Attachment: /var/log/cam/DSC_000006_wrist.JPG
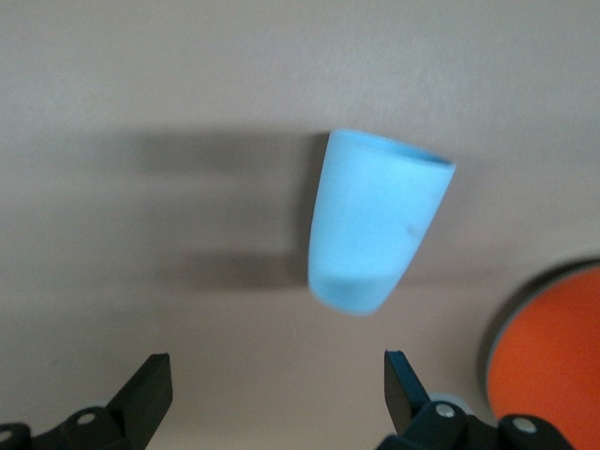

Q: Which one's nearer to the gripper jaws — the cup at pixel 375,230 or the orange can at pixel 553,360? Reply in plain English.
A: The cup is closer.
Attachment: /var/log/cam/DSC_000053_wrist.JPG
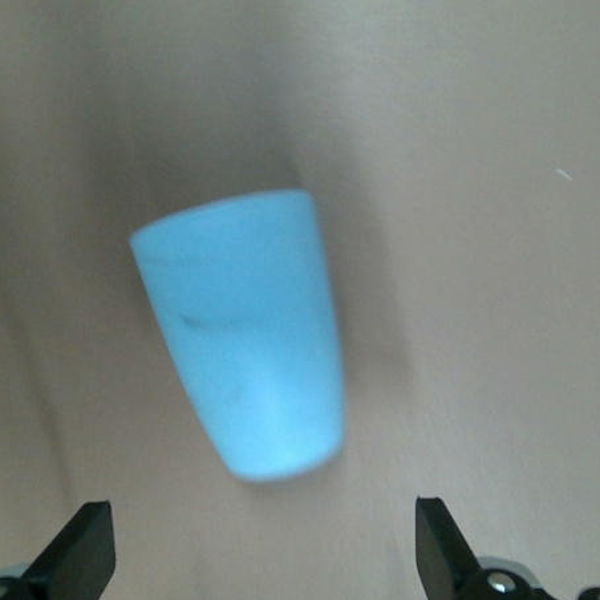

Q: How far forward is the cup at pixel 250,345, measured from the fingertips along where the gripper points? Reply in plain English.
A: Roughly 2.1 centimetres.
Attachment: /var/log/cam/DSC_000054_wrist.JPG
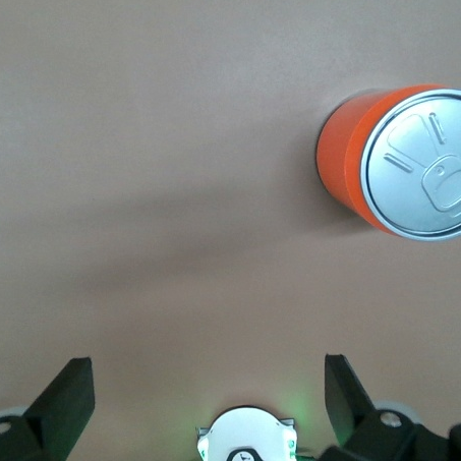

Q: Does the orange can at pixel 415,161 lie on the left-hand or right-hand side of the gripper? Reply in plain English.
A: Easy: right.
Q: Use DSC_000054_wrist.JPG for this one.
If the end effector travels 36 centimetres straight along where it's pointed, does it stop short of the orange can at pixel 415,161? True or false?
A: False.
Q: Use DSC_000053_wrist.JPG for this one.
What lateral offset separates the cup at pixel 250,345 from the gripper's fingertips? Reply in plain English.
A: 0.6 centimetres left to line up with the cup at pixel 250,345.
